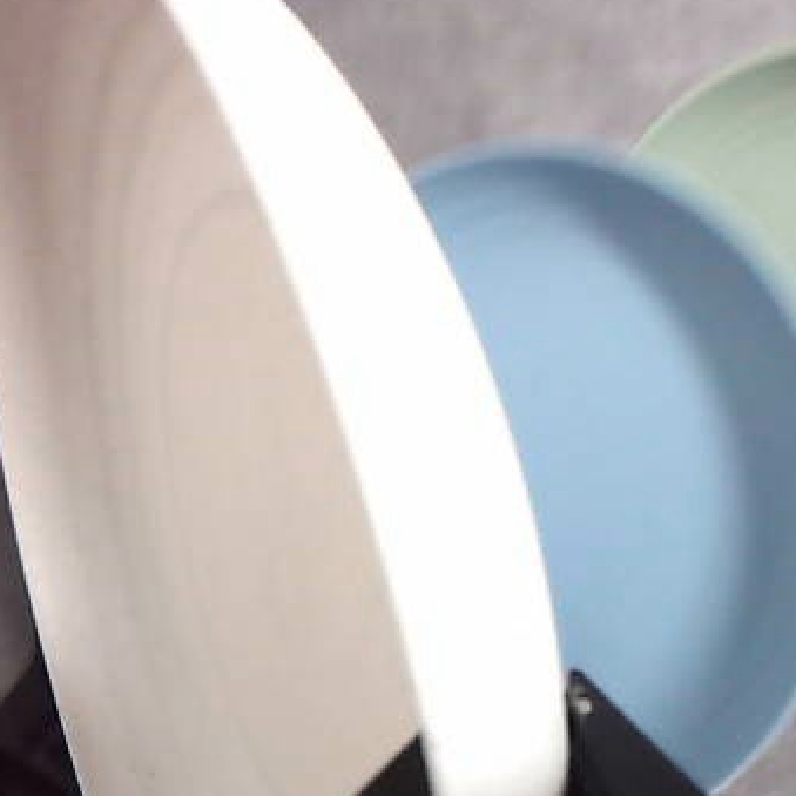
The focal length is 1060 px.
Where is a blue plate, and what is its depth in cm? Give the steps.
Position in the image: (677, 468)
Opposite edges: (578, 153), (763, 742)
Size in pixels = sqrt((763 - 578)^2 + (742 - 153)^2) = 617 px
Physical size ≈ 16.2 cm
Distance from the camera = focal length * physical size / size in pixels = 1060 * 16.2 / 617 = 27.8 cm
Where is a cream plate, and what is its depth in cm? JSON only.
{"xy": [233, 494], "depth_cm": 18.9}
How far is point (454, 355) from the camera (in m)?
0.097
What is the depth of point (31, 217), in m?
0.204
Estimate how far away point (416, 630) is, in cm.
8.4
